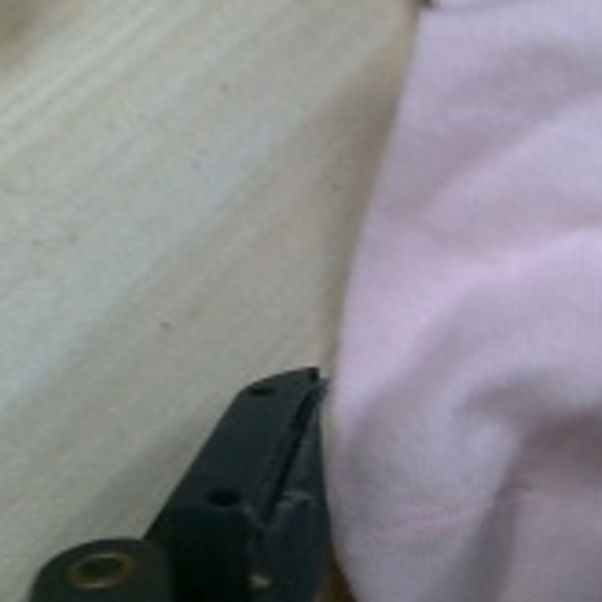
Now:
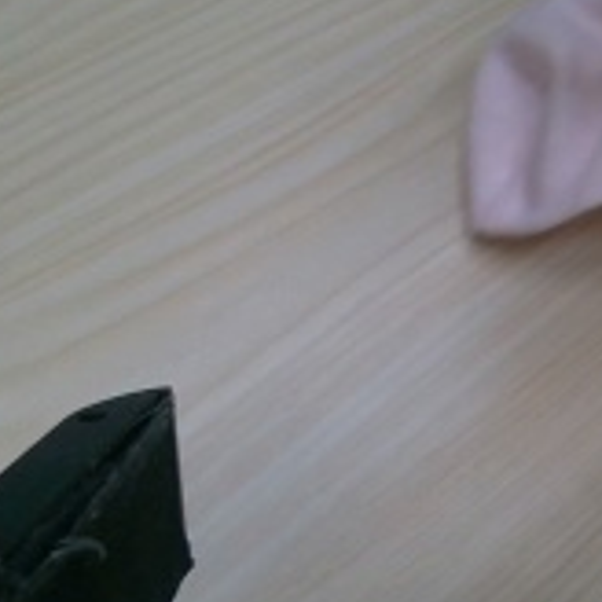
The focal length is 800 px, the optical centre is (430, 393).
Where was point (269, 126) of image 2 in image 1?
out of view
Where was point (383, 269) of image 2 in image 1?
out of view
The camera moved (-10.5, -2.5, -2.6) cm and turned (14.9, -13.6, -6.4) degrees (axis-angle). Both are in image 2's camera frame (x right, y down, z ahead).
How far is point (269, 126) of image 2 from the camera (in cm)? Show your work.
Same point in image 1: out of view, so can't triangulate
Depth by eye ≈ 19.6 cm
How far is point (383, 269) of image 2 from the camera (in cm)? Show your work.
Same point in image 1: out of view, so can't triangulate
Depth by eye ≈ 17.8 cm
